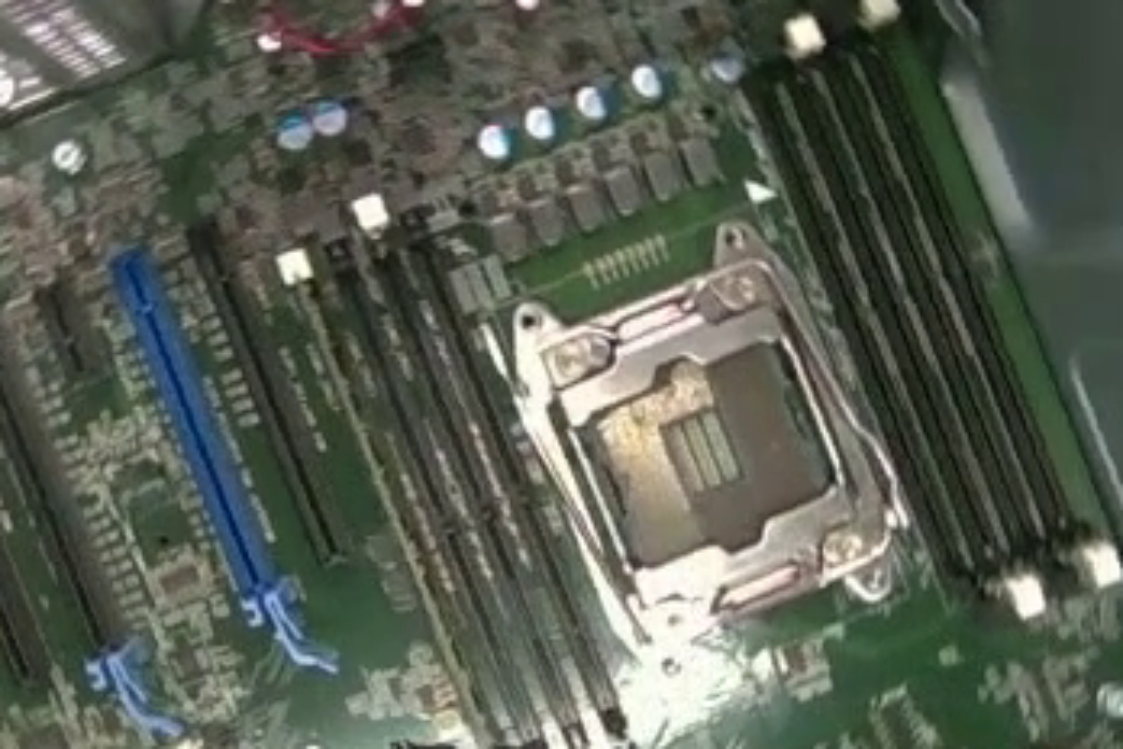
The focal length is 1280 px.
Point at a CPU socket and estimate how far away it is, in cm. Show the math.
Position in the image: (714, 456)
Opposite edges: (640, 304), (783, 601)
Span in the image = √((783 − 640)² + (601 − 304)²) = 330 px
Physical span ≈ 8.3 cm
Depth = focal length × physical span / span in the image = 1280 × 8.3 / 330 = 32.2 cm
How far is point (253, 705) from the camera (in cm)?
32.1
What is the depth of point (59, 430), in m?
0.322
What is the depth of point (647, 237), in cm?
32.4
